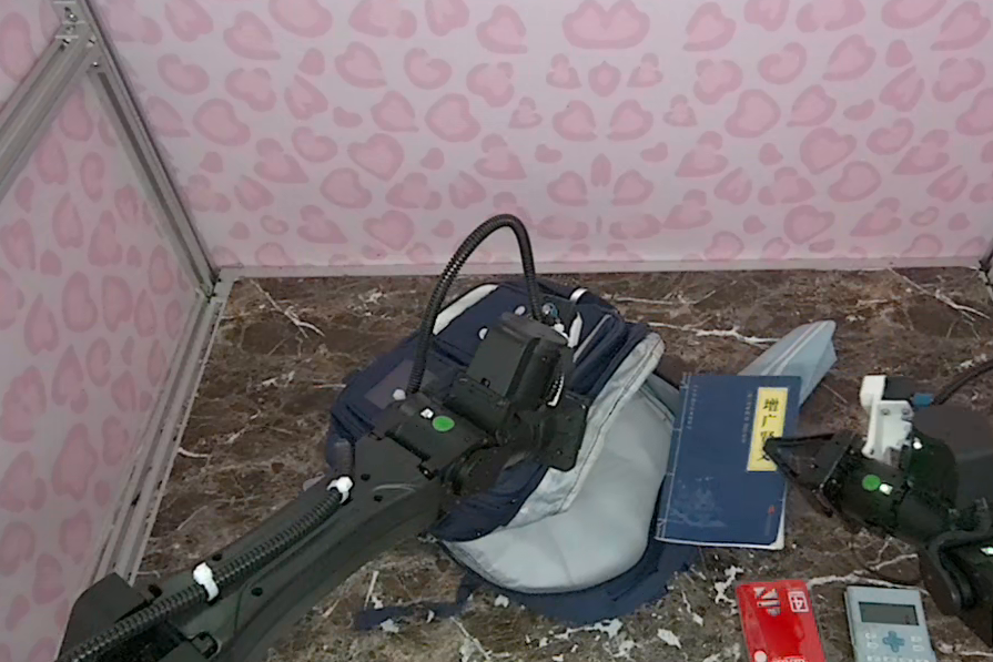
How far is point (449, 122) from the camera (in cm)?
108.1
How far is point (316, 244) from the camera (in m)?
1.232
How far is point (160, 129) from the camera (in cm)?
107.9
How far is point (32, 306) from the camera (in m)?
0.894
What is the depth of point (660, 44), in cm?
100.2
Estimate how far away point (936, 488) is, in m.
0.661
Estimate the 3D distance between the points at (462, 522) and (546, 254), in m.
0.486
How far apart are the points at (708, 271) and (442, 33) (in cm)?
50.8
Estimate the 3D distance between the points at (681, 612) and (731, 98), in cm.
63.2
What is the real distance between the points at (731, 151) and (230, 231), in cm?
72.4
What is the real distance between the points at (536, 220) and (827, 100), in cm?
42.3
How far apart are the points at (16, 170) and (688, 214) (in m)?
0.818
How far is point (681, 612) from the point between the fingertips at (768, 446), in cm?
21.4
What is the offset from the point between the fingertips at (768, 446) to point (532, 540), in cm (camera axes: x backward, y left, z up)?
-9.2, 24.1, -11.7
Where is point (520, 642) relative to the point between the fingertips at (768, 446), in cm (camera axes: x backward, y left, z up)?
-4.1, 25.1, -21.3
